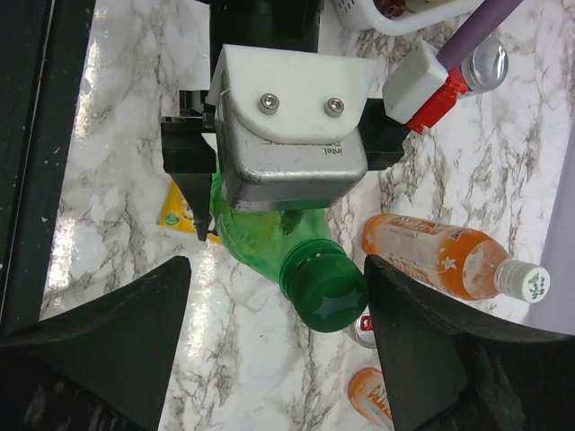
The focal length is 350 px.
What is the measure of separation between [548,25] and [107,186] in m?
0.672

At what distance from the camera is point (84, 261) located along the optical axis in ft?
1.204

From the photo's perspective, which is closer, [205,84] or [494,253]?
[494,253]

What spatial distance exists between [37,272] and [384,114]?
39.1 cm

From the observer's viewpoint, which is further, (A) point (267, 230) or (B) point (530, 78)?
(B) point (530, 78)

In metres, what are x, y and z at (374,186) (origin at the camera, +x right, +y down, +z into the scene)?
(0.112, -0.041, 0.470)

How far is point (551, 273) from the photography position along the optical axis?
23.03 inches

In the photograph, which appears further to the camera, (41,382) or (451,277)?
(451,277)

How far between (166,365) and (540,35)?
68.5 cm

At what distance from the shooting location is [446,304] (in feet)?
0.293

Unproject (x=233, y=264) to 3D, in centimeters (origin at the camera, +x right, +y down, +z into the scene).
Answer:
(-6.7, 5.6, 41.8)

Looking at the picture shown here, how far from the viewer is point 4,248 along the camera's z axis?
1.133 ft

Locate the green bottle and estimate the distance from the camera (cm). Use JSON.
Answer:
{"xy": [260, 229], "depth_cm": 16.6}

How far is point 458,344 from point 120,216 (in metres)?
0.375

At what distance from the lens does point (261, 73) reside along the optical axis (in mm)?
100

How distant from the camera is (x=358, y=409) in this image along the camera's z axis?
0.465 meters

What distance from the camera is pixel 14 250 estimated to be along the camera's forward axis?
352 mm

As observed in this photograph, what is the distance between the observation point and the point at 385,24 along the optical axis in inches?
13.21
